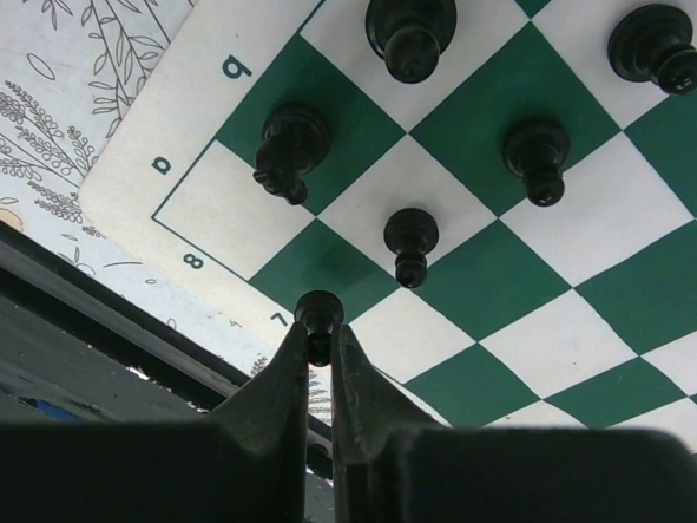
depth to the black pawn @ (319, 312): 14.8 centimetres
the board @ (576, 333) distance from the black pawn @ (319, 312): 8.8 centimetres
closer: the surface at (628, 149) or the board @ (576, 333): the surface at (628, 149)
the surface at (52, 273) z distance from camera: 18.3 centimetres
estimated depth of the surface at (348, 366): 10.3 centimetres
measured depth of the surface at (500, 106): 12.6 centimetres
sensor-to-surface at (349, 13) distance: 11.5 centimetres
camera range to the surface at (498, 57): 11.9 centimetres
